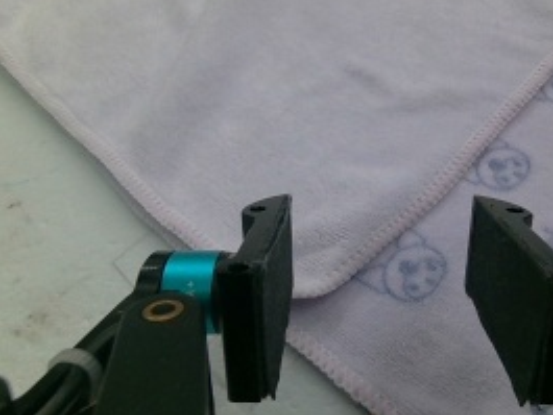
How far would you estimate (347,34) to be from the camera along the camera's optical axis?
0.701 feet

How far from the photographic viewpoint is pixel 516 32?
0.194m

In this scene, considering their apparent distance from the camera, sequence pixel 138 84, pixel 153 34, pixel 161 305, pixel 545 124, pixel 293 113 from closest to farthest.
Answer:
pixel 161 305
pixel 545 124
pixel 293 113
pixel 138 84
pixel 153 34

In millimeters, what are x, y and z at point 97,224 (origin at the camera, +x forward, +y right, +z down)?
(174, -64, 6)

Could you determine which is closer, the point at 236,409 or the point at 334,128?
the point at 236,409

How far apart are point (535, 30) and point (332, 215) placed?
134 mm

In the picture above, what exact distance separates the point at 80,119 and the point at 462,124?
163 mm

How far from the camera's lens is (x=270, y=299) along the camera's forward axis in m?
0.079

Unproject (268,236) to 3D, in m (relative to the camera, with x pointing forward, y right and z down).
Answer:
(0.085, -0.001, 0.005)

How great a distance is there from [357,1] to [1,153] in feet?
0.585

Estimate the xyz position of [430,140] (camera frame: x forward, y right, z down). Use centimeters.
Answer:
(16.7, 5.9, -2.5)

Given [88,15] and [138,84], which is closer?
[138,84]

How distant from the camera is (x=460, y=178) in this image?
0.507ft

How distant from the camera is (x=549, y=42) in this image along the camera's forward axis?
0.186 m

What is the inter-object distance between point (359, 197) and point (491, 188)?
4.6cm

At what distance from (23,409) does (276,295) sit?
0.040 m

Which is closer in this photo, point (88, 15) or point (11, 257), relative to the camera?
point (11, 257)

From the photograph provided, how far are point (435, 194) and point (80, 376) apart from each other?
4.81 inches

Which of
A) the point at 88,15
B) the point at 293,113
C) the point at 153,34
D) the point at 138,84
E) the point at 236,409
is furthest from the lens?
the point at 88,15

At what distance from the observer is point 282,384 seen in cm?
12.7

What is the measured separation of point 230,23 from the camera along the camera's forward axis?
236 mm

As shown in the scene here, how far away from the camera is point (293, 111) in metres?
0.190

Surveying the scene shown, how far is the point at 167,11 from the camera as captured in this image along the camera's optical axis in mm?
253
